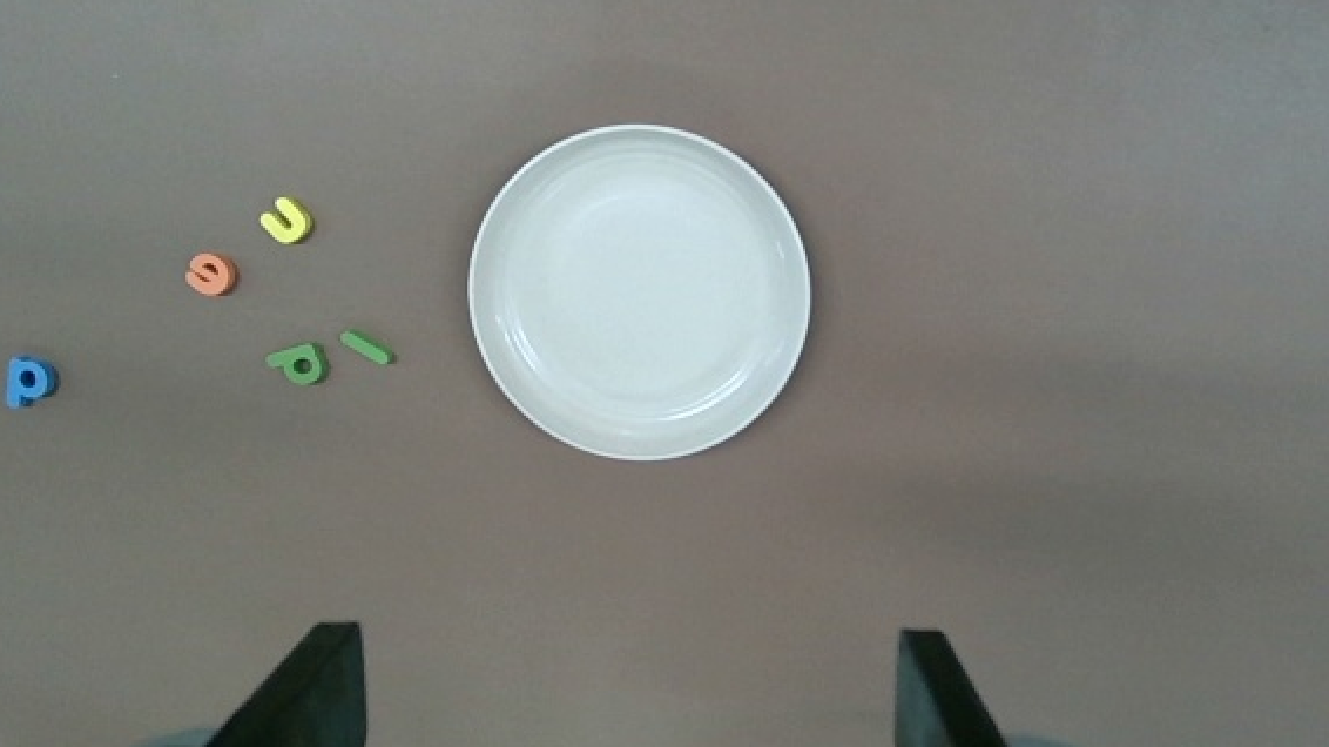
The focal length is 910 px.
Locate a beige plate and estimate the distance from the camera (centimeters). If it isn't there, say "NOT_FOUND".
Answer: 639,292, 54.9cm
